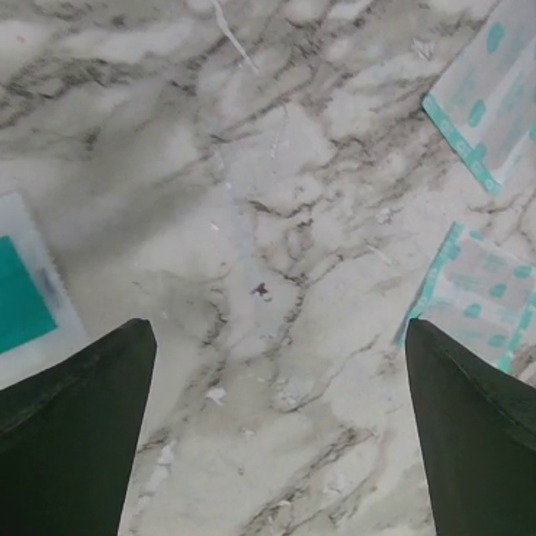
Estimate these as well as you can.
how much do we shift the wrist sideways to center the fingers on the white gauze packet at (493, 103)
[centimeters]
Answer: 9.0 centimeters right
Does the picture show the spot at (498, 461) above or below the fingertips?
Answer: below
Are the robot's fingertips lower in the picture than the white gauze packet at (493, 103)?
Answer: yes
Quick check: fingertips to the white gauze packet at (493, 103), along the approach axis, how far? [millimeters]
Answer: 133 millimeters
